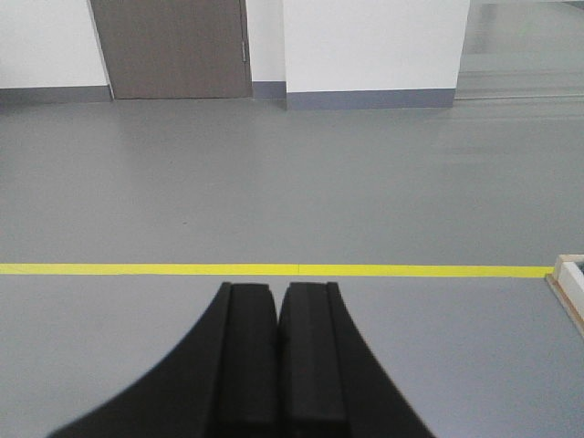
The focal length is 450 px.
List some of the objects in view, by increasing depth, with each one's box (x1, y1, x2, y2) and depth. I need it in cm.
1. white wooden box: [547, 255, 584, 337], 128.6 cm
2. brown door: [91, 0, 251, 99], 281.3 cm

